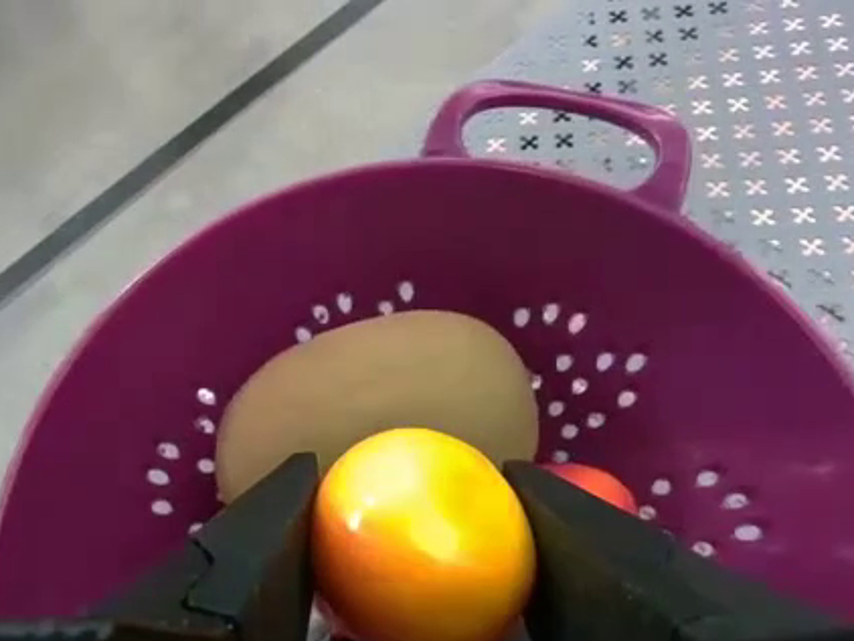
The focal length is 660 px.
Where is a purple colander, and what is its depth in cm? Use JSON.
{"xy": [104, 405], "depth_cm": 13.5}
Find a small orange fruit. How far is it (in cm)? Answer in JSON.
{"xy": [421, 544], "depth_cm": 7.3}
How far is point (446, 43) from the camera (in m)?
1.63
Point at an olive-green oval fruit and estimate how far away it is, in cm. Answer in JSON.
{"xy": [377, 395], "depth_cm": 12.9}
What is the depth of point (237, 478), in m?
0.14
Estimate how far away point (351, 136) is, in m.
1.56
